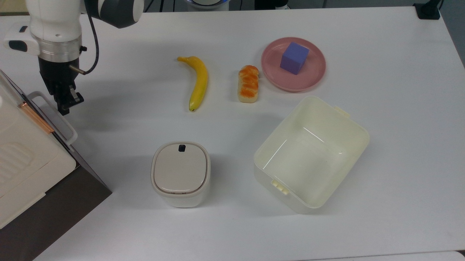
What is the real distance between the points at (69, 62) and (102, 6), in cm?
13.6
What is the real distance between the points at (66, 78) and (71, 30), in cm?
11.3
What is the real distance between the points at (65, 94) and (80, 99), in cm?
3.4
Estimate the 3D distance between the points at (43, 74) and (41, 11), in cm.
15.6
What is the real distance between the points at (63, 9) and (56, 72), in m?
0.142
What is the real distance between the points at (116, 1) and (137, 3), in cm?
4.1
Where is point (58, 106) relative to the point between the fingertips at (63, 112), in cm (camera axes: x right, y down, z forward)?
-0.1, -1.1, -2.3
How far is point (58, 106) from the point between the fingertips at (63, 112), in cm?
2.7
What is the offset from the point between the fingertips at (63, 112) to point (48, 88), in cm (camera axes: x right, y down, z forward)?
-1.2, -5.2, -4.0
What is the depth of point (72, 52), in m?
0.616
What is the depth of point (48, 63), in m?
0.623
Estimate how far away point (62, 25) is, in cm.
56.6
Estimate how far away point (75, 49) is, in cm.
61.6
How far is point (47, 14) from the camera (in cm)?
54.0
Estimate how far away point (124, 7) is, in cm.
60.4
